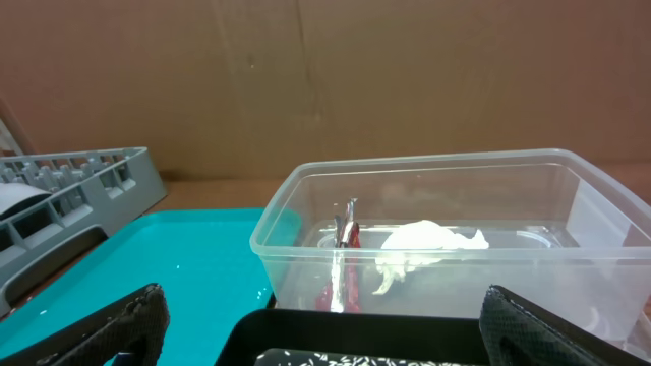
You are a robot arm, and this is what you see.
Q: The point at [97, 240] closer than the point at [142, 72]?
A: Yep
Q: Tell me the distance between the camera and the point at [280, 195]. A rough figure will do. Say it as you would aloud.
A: Three hundred sixty millimetres
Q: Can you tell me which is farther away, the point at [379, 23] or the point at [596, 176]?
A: The point at [379, 23]
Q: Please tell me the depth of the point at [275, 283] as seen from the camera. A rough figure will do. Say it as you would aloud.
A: Three hundred five millimetres
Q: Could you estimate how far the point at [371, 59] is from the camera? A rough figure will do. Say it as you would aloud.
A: Five hundred forty-six millimetres
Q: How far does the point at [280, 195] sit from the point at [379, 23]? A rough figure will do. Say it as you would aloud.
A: Three hundred thirty-eight millimetres
